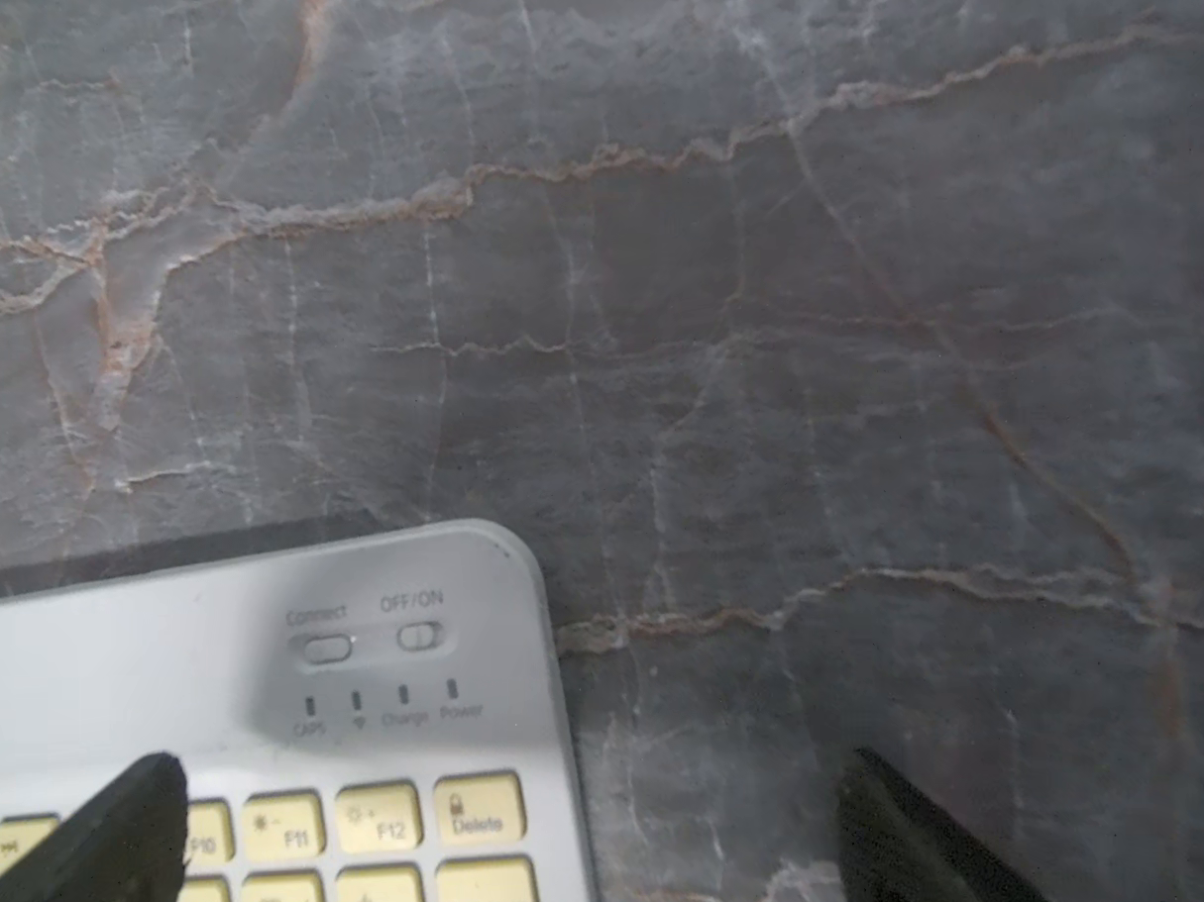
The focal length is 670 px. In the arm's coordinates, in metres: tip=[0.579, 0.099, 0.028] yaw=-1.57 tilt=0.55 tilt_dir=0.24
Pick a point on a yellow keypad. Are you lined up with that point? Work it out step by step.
Yellow keypad: pixel (381, 825)
Spot straight below the gripper: (520, 779)
Offset right in the picture ≈ -0.023 m
Offset up in the picture ≈ -0.008 m
Picture right, in the arm's axes = (cos(yaw), sin(yaw)) = (cos(-1.57), sin(-1.57)) = (0.001, -1.000)
Picture up, in the arm's axes = (-sin(yaw), cos(yaw)) = (1.000, 0.001)
Move = offset right × picture right + offset up × picture up = -0.023 × (0.001, -1.000) + (-0.008) × (1.000, 0.001) = (-0.008, 0.023) m
Target = tip + move = (0.579, 0.099) + (-0.008, 0.023) = (0.571, 0.122) m
Length of the move = √((-0.008)² + 0.023²) = 0.024 m
Lined up (within 0.02 m)? 0.024 ≥ 0.02, so no
